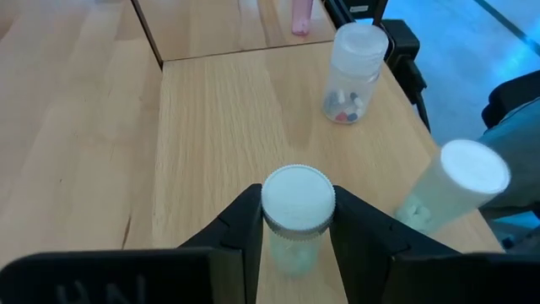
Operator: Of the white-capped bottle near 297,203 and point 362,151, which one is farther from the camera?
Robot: point 362,151
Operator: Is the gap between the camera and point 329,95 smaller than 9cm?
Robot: no
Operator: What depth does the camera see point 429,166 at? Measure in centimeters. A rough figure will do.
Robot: 13cm
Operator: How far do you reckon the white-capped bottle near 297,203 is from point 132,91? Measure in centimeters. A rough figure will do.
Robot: 26cm
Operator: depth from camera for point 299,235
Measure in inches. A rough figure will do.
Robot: 4in
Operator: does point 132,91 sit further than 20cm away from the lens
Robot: yes
